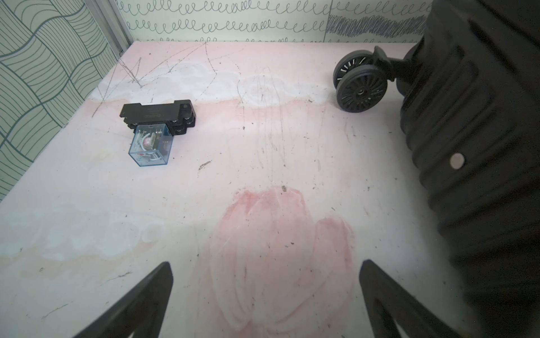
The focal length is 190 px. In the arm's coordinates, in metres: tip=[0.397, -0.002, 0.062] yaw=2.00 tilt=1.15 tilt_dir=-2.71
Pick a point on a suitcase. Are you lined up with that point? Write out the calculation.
Suitcase: pixel (467, 146)
Where the gripper would land, going straight down: (267, 288)
Gap right in the image ≈ 0.126 m
Gap up in the image ≈ 0.061 m
Image right, in the arm's axes = (cos(yaw), sin(yaw)) = (cos(2.00), sin(2.00)) = (-0.416, 0.909)
Image up, in the arm's axes = (-sin(yaw), cos(yaw)) = (-0.909, -0.416)
Move = gap right × image right + gap up × image up = 0.126 × (-0.416, 0.909) + 0.061 × (-0.909, -0.416) = (-0.108, 0.089) m
Goal = tip + move = (0.397, -0.002) + (-0.108, 0.089) = (0.289, 0.087) m
Distance to move = √((-0.108)² + 0.089²) = 0.140 m
Lined up (within 0.02 m)? 0.140 ≥ 0.02, so no
